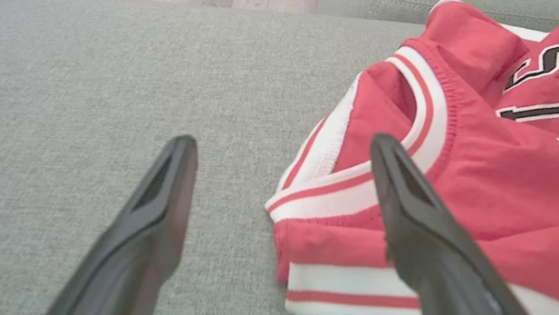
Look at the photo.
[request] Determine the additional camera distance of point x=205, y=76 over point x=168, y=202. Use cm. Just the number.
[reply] 19.1
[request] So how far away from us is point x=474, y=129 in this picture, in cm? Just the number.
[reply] 21.2
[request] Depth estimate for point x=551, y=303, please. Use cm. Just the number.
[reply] 16.0
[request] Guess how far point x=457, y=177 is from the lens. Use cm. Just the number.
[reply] 19.9
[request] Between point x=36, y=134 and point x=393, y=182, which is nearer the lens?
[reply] point x=393, y=182
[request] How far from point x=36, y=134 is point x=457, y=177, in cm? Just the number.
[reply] 20.8
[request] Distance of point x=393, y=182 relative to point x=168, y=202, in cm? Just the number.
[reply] 4.5
